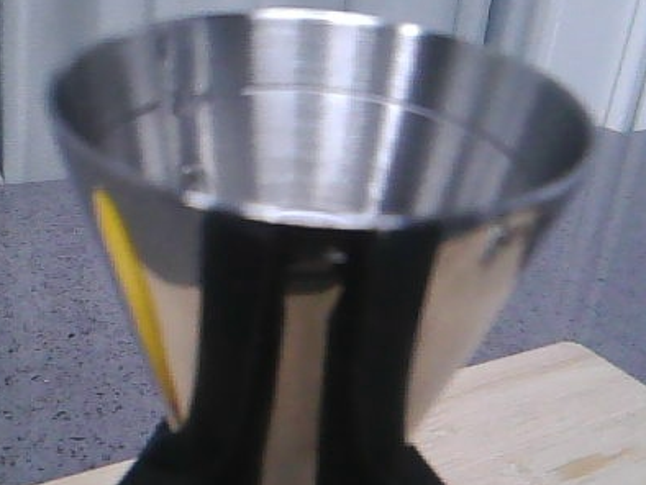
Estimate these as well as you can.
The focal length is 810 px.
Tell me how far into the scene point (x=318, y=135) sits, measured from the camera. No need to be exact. around 0.10 meters
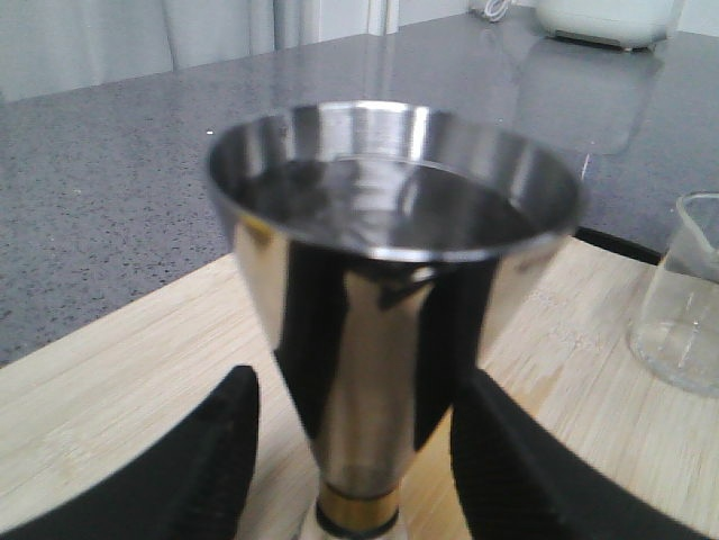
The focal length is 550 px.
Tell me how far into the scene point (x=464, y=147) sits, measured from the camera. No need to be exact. around 0.08 meters
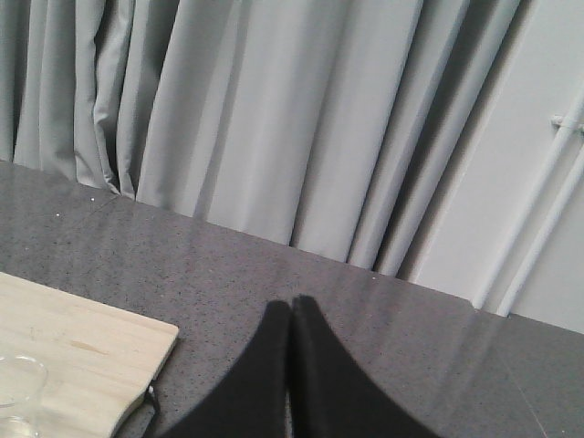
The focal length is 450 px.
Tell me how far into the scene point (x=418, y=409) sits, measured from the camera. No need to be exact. around 0.52 meters
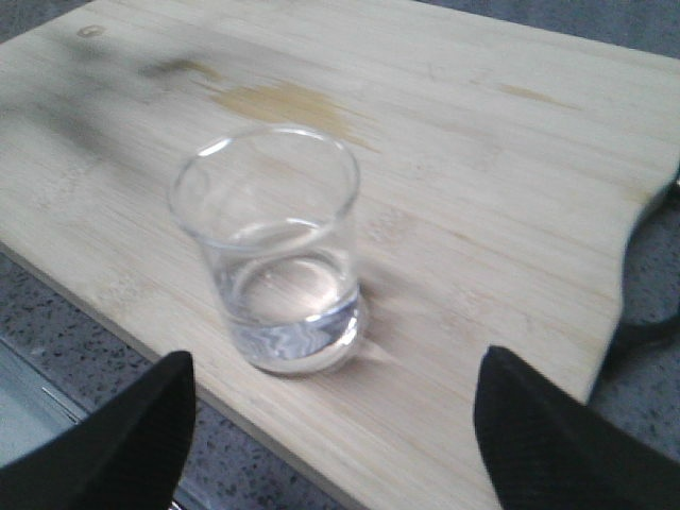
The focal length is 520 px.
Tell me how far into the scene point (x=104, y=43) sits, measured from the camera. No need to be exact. around 0.32 meters
